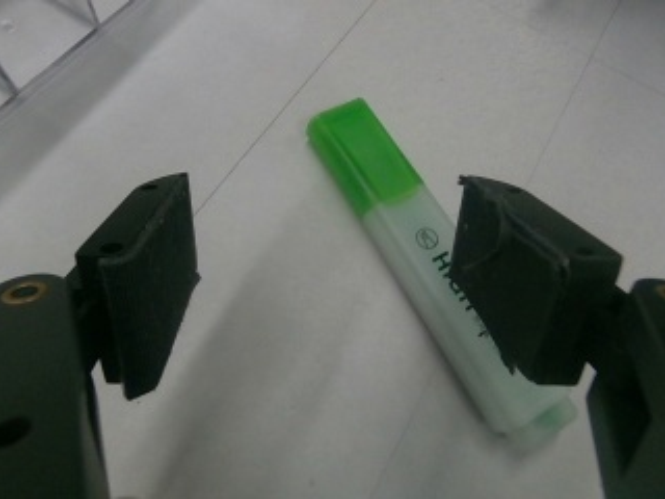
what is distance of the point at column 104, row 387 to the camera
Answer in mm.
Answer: 126 mm
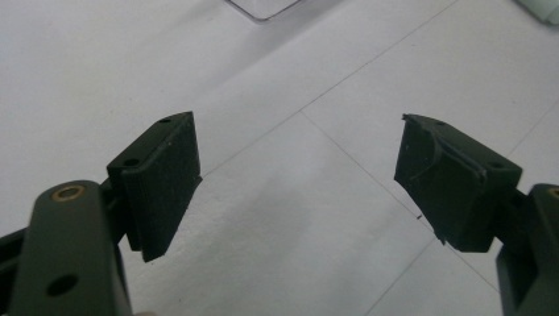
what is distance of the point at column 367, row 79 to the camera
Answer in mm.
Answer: 175 mm
